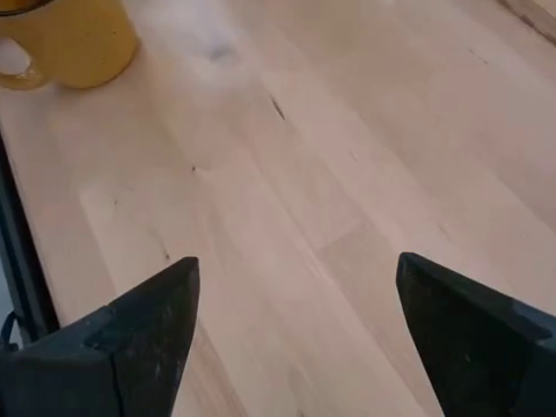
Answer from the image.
What's the depth to the amber mug seen at <56, 41> (inches)? Leave out the unit.
Answer:
12.0
Depth estimate for the surface at <241, 226>, please. (in inches) Leave out the unit.
Answer:
11.3
Do you think the surface at <243, 148> or the surface at <474, 276> is closer to the camera?
Answer:
surface at <474, 276>
Who is nearer to the camera, the surface at <206, 88> or the surface at <491, 299>?
Answer:
surface at <491, 299>
